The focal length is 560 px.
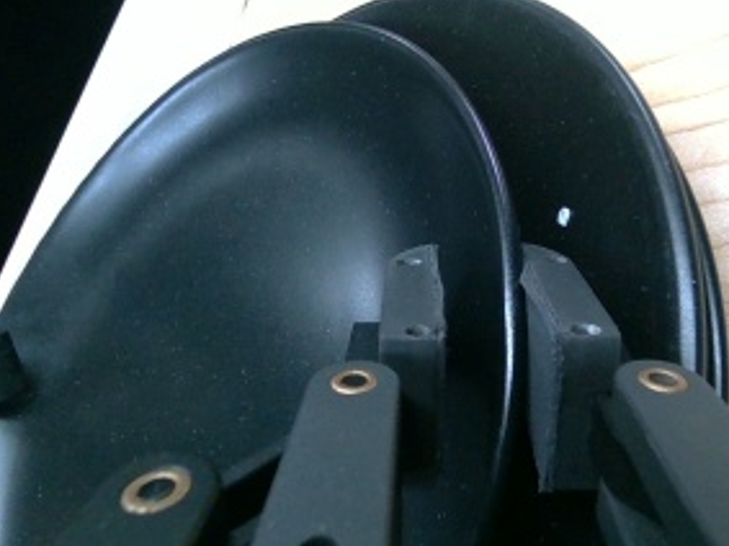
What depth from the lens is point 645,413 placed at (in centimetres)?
6.0

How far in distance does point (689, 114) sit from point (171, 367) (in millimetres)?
176

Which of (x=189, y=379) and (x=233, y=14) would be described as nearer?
(x=189, y=379)

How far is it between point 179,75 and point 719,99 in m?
0.360

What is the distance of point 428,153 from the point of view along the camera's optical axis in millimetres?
129

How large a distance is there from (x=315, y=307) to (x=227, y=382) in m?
0.041

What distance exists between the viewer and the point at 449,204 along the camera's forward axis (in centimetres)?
11.8

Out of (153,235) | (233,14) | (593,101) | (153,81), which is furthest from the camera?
(153,81)

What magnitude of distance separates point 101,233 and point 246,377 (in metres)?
0.091

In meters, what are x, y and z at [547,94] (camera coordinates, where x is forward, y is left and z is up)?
(0.107, -0.036, 0.035)

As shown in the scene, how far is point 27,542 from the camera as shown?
0.193 meters

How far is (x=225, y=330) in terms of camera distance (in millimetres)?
191

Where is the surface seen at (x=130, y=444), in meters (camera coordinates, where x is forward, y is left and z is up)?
(0.198, 0.077, -0.057)

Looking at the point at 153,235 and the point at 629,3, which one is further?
the point at 153,235

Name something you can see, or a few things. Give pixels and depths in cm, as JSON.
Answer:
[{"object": "top plate", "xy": [233, 248], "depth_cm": 19.9}]

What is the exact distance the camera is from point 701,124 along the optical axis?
12.0cm

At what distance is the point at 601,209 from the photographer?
0.091 metres

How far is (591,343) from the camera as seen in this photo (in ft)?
0.223
